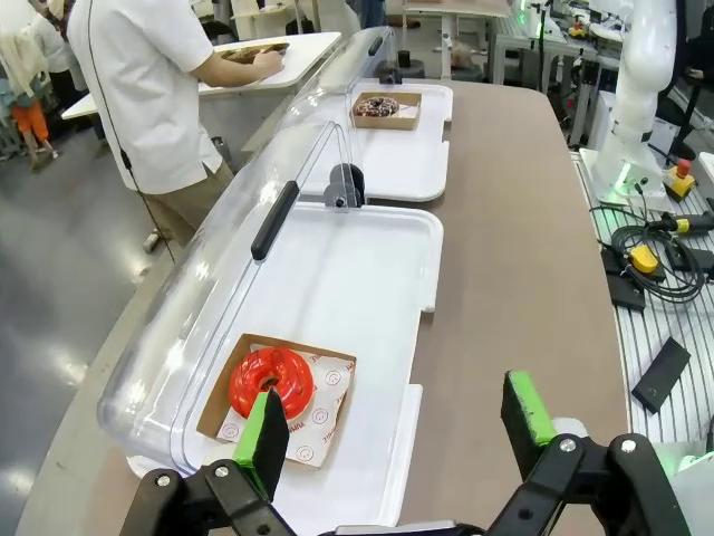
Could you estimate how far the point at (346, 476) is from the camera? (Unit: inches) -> About 14.1 inches
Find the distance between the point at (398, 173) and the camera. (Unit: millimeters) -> About 703 millimeters
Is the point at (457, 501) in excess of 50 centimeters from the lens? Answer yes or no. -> No
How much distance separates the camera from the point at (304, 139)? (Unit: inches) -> About 19.2 inches
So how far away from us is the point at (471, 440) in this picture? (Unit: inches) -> About 15.4 inches
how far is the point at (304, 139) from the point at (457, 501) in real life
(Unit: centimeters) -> About 45.0 centimeters
